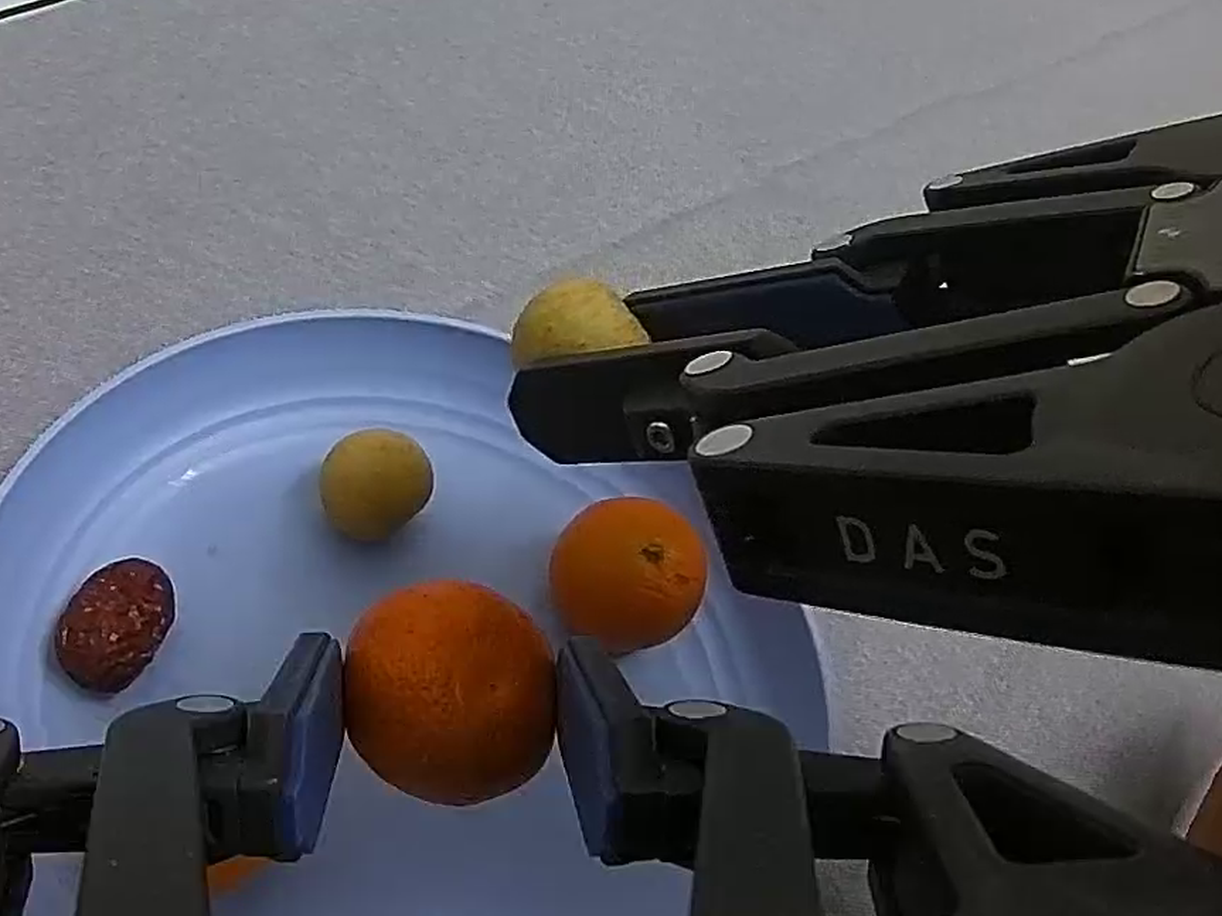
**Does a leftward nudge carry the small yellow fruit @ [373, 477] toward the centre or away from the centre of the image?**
Away from the centre

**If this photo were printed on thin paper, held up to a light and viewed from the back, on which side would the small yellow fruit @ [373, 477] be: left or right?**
Right

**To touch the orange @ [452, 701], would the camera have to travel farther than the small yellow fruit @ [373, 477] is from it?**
No

